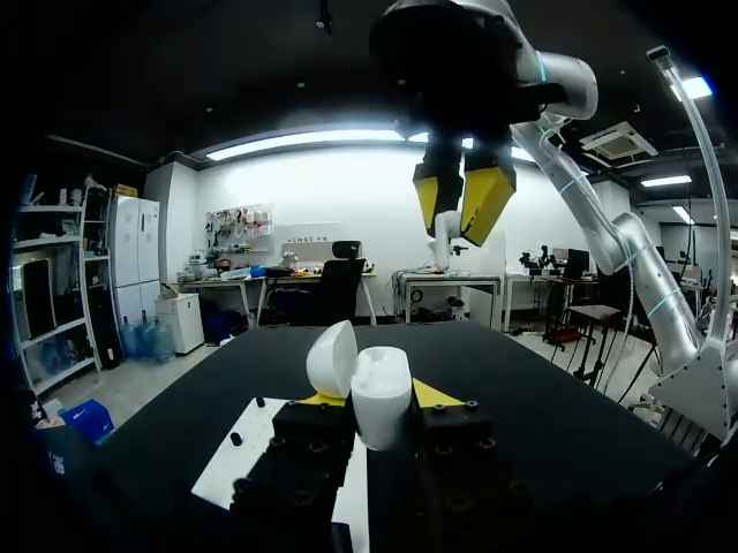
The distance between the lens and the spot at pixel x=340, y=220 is 299cm.
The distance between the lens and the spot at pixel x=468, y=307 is 329cm.
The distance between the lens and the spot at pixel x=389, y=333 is 61cm.
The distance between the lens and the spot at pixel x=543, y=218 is 313cm.
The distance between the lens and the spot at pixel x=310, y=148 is 286cm.
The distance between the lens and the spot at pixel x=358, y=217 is 301cm.
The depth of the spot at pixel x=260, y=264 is 294cm.
